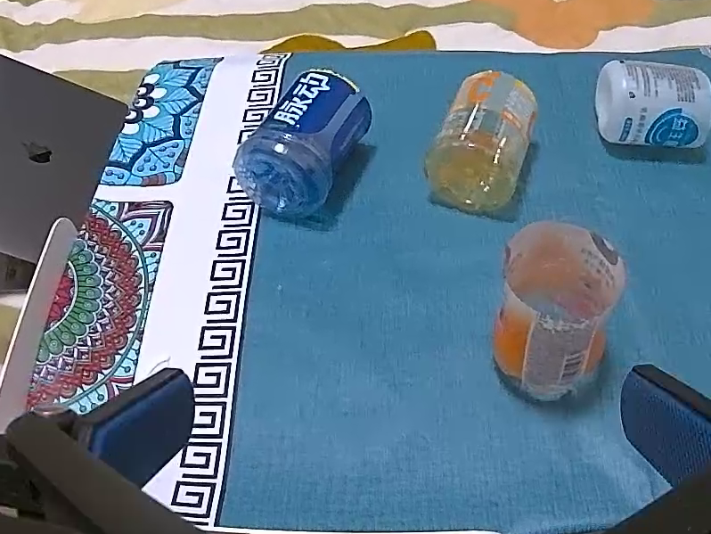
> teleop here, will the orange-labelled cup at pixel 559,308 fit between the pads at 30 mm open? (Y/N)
N.
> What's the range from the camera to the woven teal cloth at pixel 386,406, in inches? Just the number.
14
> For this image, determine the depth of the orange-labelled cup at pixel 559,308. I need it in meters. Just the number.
0.29
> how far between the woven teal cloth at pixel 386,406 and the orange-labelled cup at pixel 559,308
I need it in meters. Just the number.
0.12
